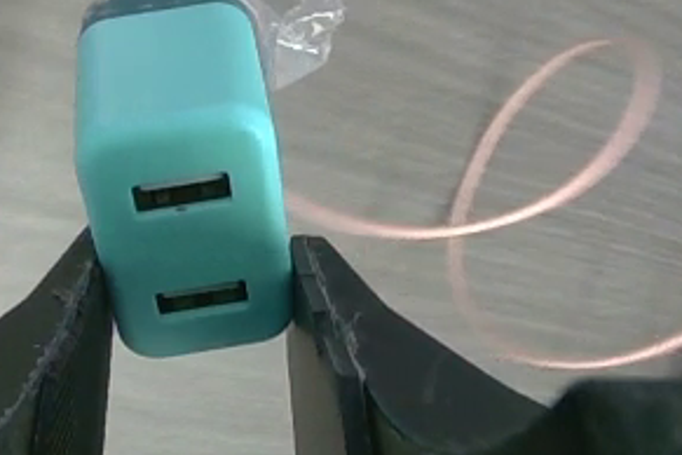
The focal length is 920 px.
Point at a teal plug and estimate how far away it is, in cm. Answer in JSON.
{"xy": [176, 144], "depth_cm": 11.7}
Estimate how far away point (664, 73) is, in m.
0.412
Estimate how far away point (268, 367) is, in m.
0.347
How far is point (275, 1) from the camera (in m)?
0.324
